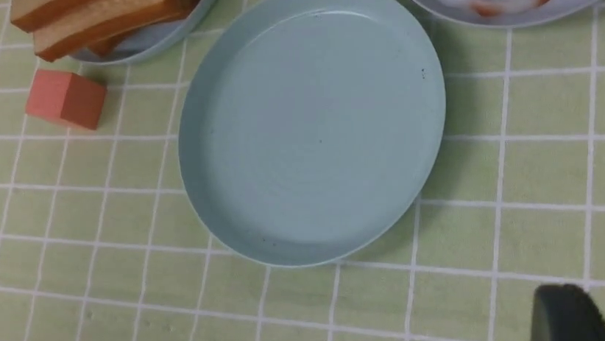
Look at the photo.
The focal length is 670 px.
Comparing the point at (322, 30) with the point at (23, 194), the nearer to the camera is the point at (322, 30).
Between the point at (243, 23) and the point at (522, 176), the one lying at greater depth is the point at (243, 23).
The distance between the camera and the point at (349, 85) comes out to 428 mm.
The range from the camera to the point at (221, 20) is 492 mm.
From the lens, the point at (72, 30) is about 480 mm away.
